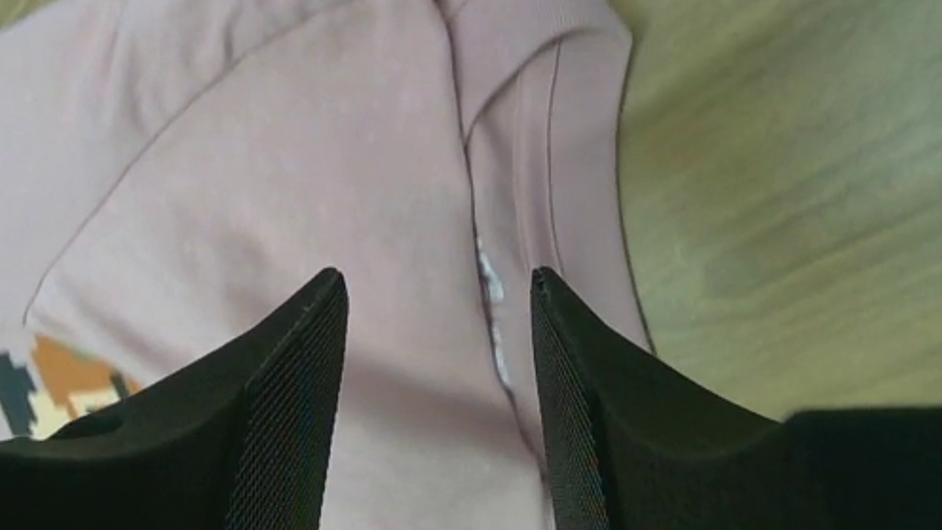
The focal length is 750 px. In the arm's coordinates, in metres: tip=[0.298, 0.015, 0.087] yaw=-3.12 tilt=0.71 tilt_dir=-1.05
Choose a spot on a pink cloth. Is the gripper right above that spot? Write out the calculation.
Pink cloth: at (356, 71)
Going straight down, the gripper lands at: (536, 198)
Gap right in the image ≈ -0.054 m
Gap up in the image ≈ 0.035 m
Image right, in the arm's axes = (cos(yaw), sin(yaw)) = (cos(-3.12), sin(-3.12)) = (-1.000, -0.022)
Image up, in the arm's axes = (-sin(yaw), cos(yaw)) = (0.022, -1.000)
Move = gap right × image right + gap up × image up = -0.054 × (-1.000, -0.022) + 0.035 × (0.022, -1.000) = (0.055, -0.034) m
Target = tip + move = (0.298, 0.015) + (0.055, -0.034) = (0.353, -0.019) m
Length of the move = √(0.055² + (-0.034)²) = 0.065 m
Lined up (within 0.02 m)? 0.065 ≥ 0.02, so no
